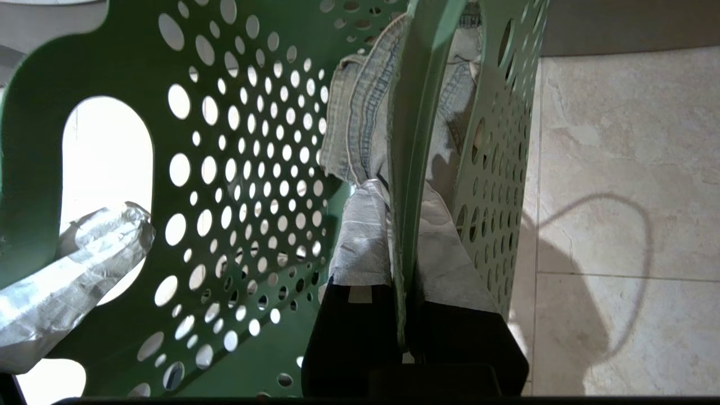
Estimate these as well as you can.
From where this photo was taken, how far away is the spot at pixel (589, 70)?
63.0 cm.

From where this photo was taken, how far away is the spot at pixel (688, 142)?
59.9 cm.

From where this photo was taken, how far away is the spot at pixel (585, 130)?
63.4 cm.

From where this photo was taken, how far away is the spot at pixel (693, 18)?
47.1 cm.

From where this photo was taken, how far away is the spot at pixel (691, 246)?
60.2 cm.

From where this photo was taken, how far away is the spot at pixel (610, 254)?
63.0 cm.

